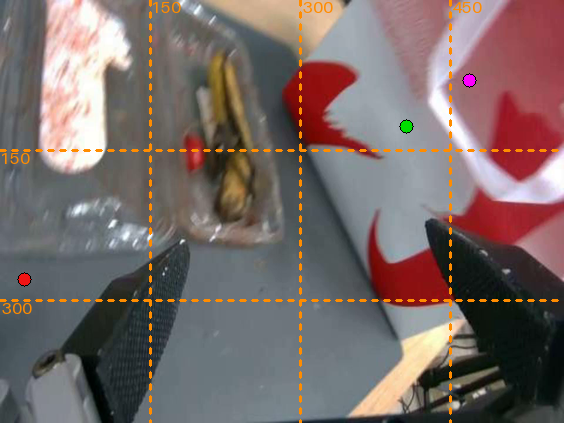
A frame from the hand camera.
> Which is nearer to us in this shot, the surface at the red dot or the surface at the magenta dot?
The surface at the red dot
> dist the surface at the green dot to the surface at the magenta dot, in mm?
59 mm
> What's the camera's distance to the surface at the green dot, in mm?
284 mm
